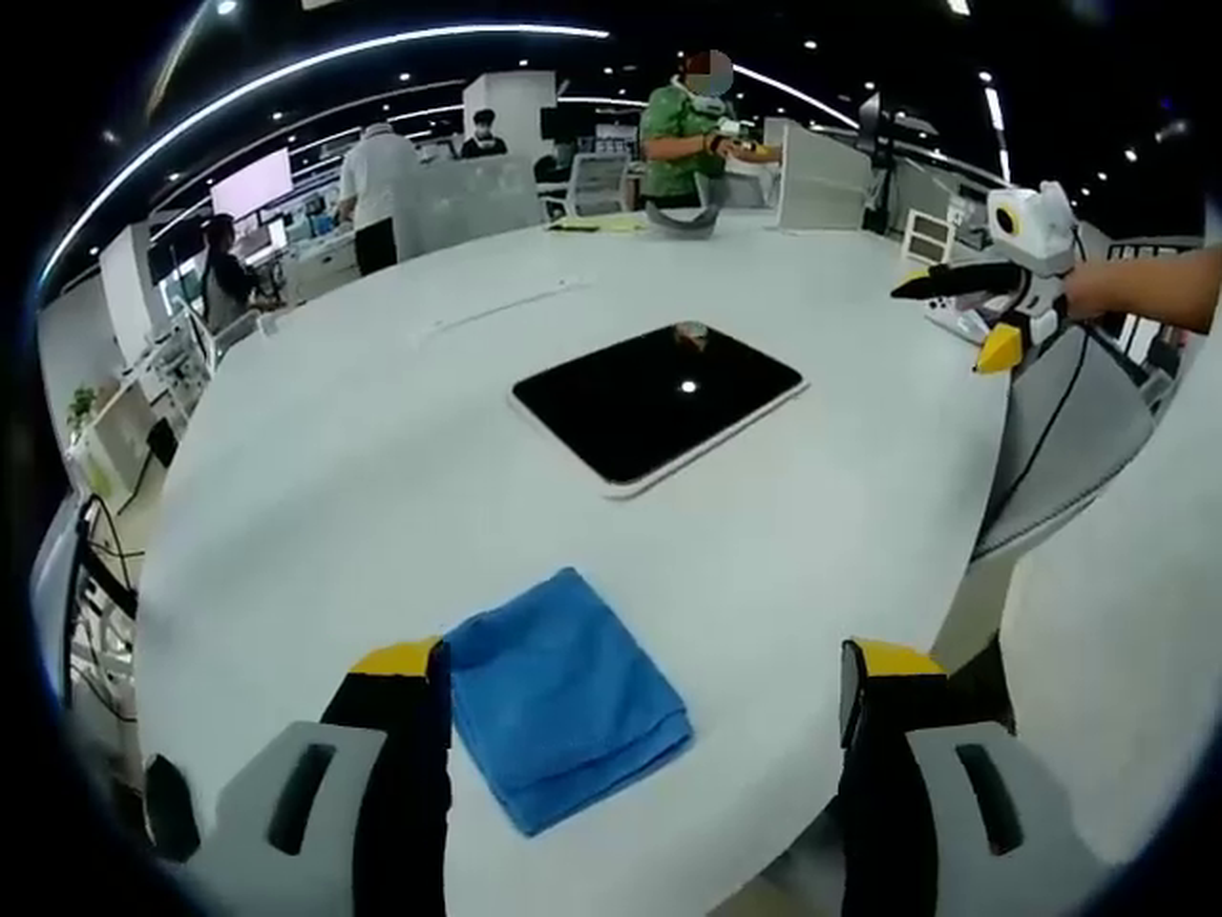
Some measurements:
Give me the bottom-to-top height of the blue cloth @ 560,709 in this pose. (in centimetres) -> 1.9 cm
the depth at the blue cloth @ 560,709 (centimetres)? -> 15.4 cm
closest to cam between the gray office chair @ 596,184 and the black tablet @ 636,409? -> The black tablet
